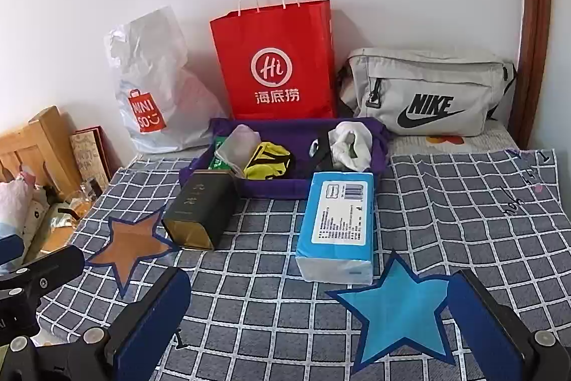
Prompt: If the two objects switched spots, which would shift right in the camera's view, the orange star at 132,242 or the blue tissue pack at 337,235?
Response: The orange star

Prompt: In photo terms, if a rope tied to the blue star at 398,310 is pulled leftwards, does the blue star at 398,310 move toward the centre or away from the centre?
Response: Toward the centre

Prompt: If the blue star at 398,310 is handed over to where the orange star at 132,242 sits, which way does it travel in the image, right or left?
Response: Left

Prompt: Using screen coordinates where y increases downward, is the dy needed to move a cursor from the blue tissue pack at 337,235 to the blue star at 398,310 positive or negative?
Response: Positive

